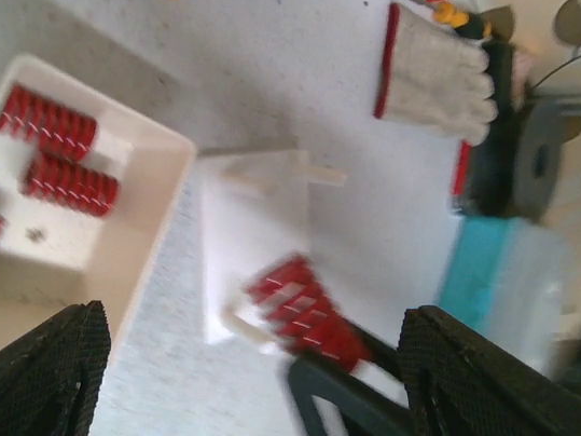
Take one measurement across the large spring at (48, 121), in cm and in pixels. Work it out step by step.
Real size: about 2.7 cm
Edge pixels: (39, 145), (57, 103)
Apparent size = sqrt((57 - 39)^2 + (145 - 103)^2) = 46 px
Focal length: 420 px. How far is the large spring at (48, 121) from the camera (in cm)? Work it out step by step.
Distance from the camera = focal length * real size / apparent size = 420 * 2.7 / 46 = 24.7 cm
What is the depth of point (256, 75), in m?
0.371
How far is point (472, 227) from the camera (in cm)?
64.2
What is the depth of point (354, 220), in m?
0.483
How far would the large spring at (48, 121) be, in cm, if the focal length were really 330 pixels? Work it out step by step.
Distance from the camera = focal length * real size / apparent size = 330 * 2.7 / 46 = 19.4 cm
